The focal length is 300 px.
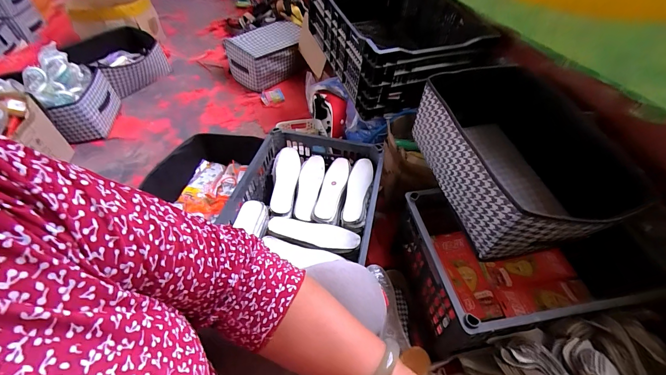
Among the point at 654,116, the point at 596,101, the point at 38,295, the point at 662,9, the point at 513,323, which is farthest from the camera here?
the point at 662,9

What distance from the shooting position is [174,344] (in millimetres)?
239

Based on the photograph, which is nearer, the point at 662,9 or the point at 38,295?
the point at 38,295

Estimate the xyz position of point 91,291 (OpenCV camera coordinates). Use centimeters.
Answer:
(-14.9, 6.4, 18.8)

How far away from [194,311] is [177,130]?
1352 millimetres

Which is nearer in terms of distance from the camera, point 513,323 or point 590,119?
point 513,323

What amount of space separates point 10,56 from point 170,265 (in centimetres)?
253.9

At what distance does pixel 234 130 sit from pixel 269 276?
128.2cm

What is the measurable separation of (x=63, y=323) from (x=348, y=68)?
986mm

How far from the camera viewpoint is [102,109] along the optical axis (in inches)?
54.19

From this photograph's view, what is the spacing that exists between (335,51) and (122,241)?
102.3 cm

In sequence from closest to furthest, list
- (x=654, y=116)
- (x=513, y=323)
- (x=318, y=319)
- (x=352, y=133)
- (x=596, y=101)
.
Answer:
(x=318, y=319)
(x=513, y=323)
(x=654, y=116)
(x=596, y=101)
(x=352, y=133)

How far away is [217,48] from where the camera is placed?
2053mm

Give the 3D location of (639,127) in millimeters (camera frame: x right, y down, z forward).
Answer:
(656, -128, 650)

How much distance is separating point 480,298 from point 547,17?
742mm

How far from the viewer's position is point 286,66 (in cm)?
166.7

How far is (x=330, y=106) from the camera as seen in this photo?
47.20 inches

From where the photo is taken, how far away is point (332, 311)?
32.0cm

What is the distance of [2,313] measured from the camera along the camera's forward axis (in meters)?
0.15

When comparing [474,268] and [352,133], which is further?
[352,133]

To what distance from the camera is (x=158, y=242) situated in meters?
0.24

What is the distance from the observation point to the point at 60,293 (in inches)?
6.85

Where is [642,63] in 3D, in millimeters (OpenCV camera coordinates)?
(647, -259, 636)
